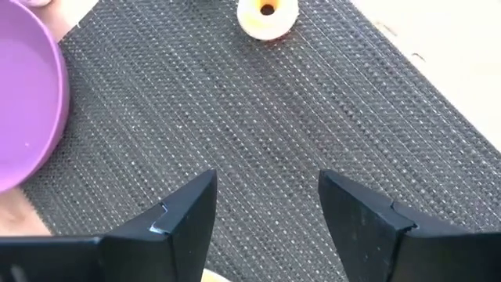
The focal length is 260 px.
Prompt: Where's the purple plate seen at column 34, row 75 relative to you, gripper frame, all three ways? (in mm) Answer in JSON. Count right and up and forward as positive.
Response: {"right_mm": -228, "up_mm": 29, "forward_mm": 163}

